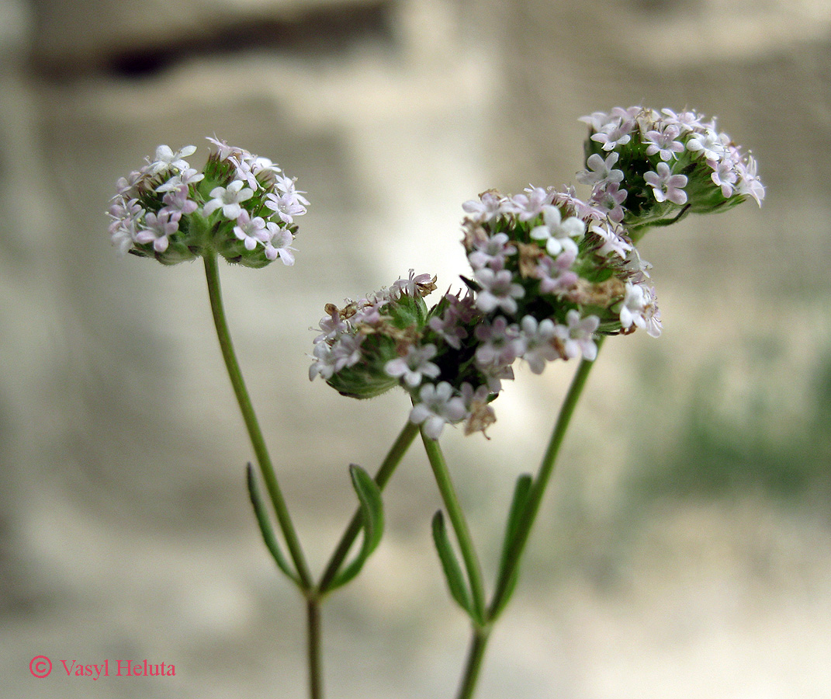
What is the depth value of the pink-tinged flower at (437, 408)? Reply in plain English.
The distance between the lens and the pink-tinged flower at (437, 408) is 0.07 m.

